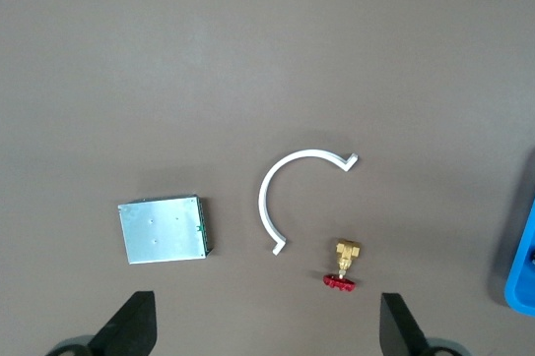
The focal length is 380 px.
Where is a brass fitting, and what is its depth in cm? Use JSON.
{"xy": [349, 249], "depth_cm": 58.4}
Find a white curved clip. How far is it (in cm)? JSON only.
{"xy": [311, 152], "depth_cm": 58.5}
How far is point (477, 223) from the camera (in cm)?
58.7
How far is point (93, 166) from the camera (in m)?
0.631
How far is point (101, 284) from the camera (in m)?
0.659
